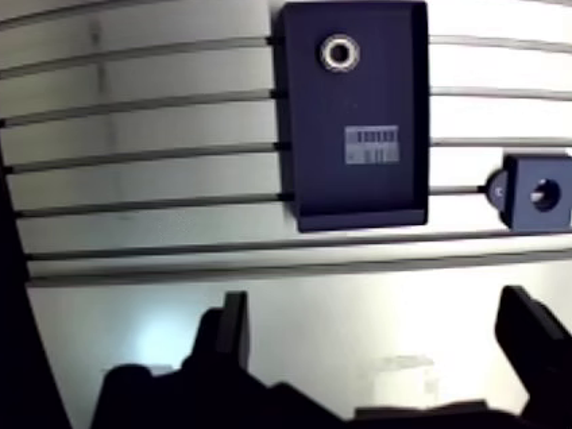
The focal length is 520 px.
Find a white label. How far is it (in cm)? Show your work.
Position in the image: (373, 143)
Edges: (344, 145), (398, 145)
Size in pixels = 398 − 344 = 54 px
Actual size ≈ 5.2 cm
Depth = focal length × actual size / size in pixels = 520 × 5.2 / 54 = 50.1 cm
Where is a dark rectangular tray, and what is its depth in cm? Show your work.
Position in the image: (316, 173)
Edges: (278, 118), (428, 113)
Size in pixels = √((428 − 278)² + (118 − 113)²) = 150 px
Actual size ≈ 13.9 cm
Depth = focal length × actual size / size in pixels = 520 × 13.9 / 150 = 48.2 cm
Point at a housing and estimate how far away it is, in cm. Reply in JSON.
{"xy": [565, 207], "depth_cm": 48.2}
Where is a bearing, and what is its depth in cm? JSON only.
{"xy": [339, 53], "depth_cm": 43.8}
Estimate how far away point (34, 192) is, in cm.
49.0
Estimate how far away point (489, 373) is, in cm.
58.1
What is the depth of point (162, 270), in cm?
52.8
